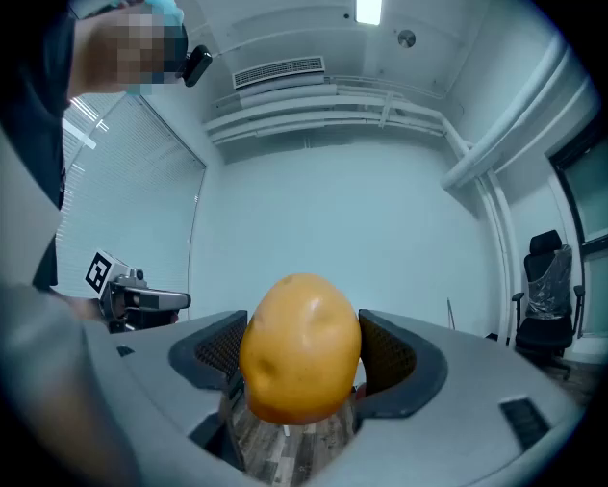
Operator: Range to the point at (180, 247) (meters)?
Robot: 1.12 m.
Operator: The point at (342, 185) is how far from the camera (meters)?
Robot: 1.51 m.
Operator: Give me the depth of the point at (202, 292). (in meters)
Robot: 1.35 m.
